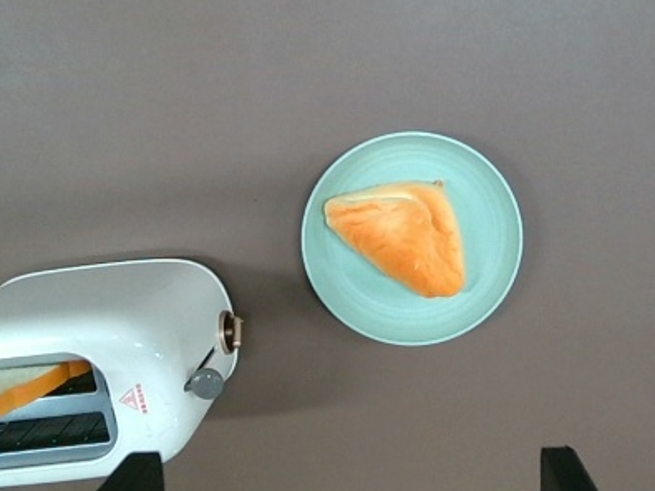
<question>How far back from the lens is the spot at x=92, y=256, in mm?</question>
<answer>638 millimetres.</answer>
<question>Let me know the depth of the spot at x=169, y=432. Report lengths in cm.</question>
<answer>49.3 centimetres.</answer>
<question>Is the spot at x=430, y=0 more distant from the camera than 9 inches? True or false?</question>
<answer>True.</answer>
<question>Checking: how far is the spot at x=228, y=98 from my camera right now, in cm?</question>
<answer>58.3 centimetres.</answer>
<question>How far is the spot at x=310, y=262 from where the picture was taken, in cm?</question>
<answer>59.3 centimetres.</answer>
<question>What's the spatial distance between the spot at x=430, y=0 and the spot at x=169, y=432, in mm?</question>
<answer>408 millimetres.</answer>
